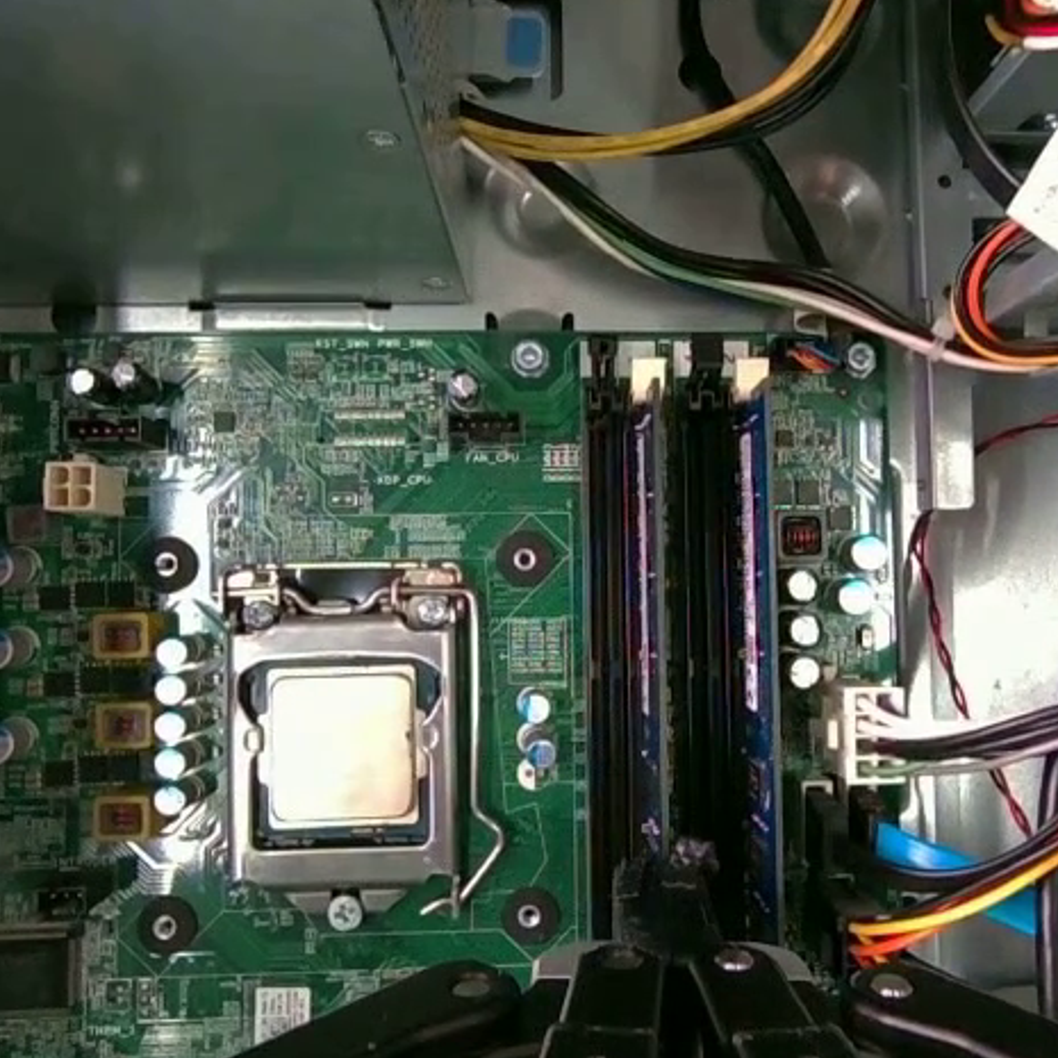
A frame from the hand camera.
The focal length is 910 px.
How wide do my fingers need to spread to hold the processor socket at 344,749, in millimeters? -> 30
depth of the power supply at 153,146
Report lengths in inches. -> 5.1
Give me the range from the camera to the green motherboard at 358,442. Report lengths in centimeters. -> 19.3
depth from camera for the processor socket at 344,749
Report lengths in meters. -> 0.184
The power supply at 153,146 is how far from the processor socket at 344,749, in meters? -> 0.114
